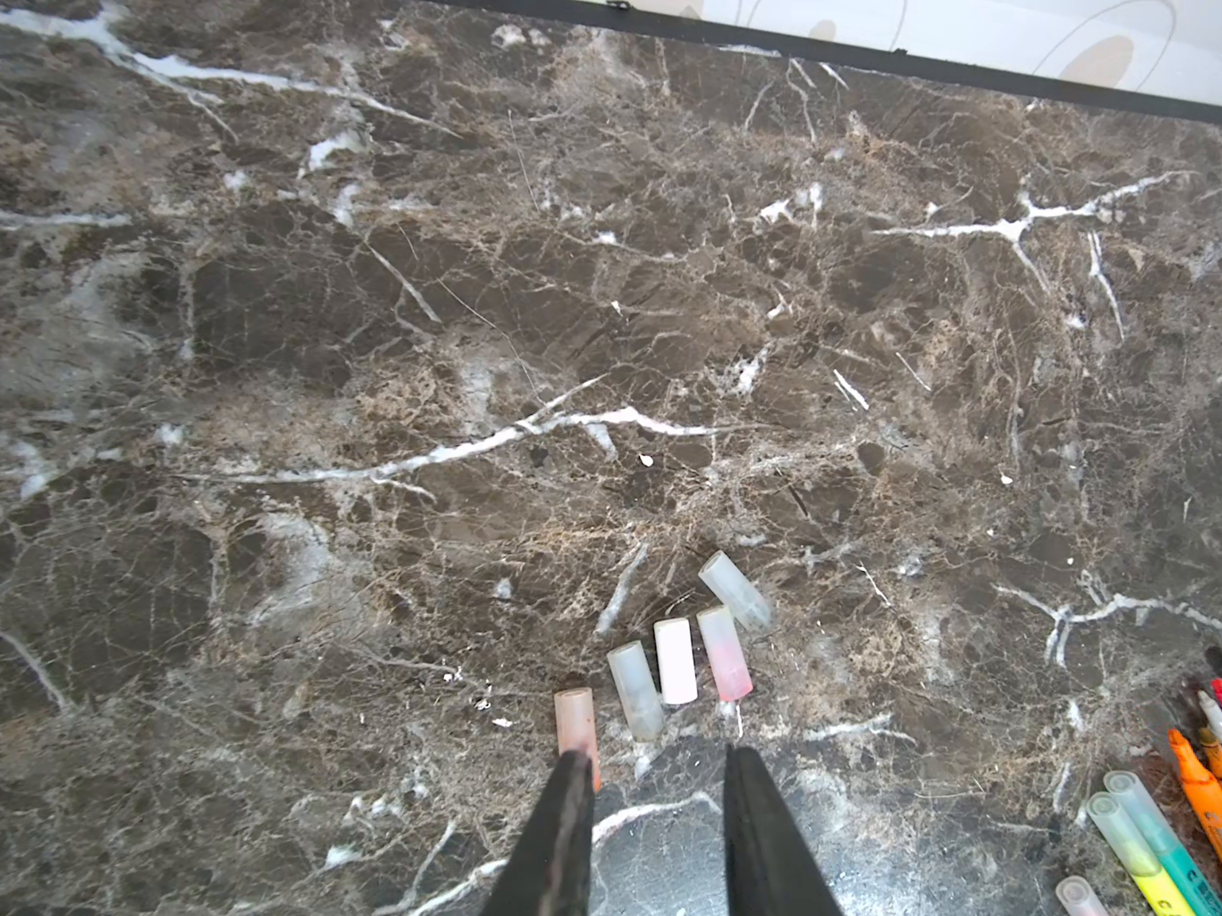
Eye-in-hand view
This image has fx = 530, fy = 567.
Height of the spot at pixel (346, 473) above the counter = 0 millimeters.
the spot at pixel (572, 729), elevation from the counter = 16 millimeters.
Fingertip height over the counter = 140 millimeters.
